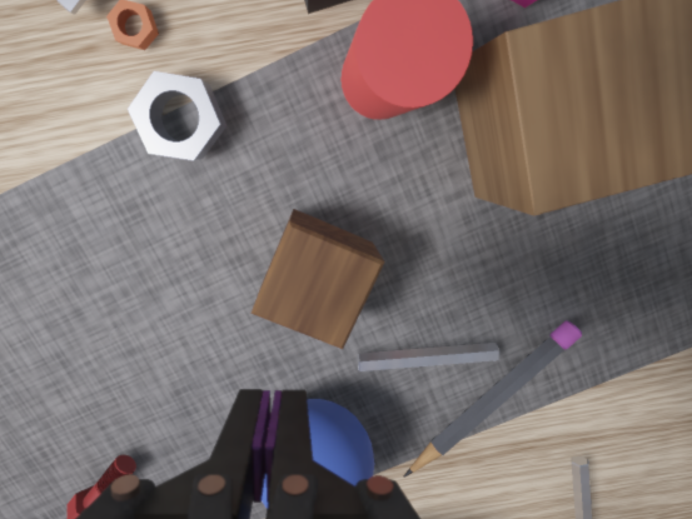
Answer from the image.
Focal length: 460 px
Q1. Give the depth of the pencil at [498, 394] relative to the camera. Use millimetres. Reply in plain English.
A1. Relative to the camera, the pencil at [498, 394] sits at a depth of 233 millimetres.

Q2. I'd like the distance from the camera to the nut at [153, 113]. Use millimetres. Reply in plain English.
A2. Measured from the camera, the nut at [153, 113] is 187 millimetres away.

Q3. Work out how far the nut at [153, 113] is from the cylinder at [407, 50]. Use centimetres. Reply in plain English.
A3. The Euclidean distance from the nut at [153, 113] to the cylinder at [407, 50] measures 11.1 centimetres.

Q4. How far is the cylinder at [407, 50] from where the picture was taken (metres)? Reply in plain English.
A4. Looking through the camera, the cylinder at [407, 50] is about 0.136 metres away.

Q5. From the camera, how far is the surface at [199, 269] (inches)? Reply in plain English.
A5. In camera coordinates, the surface at [199, 269] has a depth of 8.5 inches.

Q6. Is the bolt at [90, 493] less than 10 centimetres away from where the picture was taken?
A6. No

